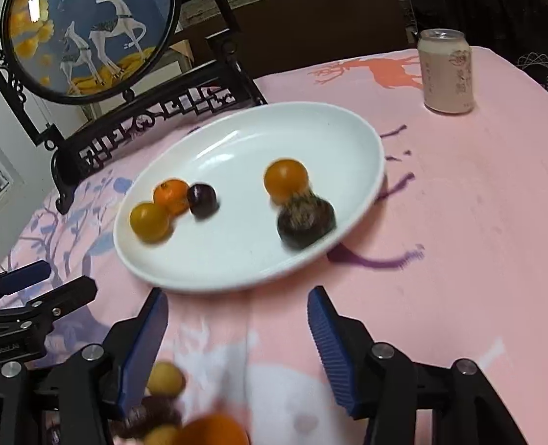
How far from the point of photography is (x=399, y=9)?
0.778m

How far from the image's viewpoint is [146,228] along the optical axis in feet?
0.822

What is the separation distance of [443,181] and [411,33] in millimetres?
940

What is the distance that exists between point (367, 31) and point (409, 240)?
0.987 m

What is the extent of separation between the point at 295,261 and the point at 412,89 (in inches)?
12.69

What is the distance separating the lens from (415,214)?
0.210 m

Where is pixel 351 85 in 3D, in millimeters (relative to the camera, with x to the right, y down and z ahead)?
(120, -202, 408)

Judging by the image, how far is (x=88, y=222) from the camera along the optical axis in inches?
14.07

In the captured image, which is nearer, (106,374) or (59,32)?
(106,374)

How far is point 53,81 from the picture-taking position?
349 mm

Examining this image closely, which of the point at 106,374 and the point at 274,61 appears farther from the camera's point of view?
the point at 274,61

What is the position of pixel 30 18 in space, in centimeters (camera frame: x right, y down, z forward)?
(-36.9, -32.3, 26.8)

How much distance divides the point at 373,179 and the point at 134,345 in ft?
0.618

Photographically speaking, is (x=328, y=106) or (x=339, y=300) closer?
(x=339, y=300)

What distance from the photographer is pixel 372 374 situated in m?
0.076

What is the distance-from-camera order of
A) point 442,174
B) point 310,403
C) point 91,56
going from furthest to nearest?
point 91,56, point 442,174, point 310,403

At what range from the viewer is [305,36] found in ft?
3.087

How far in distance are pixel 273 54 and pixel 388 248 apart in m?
1.045

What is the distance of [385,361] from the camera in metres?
0.077

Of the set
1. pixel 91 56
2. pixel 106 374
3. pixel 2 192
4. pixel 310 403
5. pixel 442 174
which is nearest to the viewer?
pixel 106 374

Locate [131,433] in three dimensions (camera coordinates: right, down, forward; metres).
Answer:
(-0.075, 0.119, 0.124)

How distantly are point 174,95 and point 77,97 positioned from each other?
164 mm

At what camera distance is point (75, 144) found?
435 millimetres
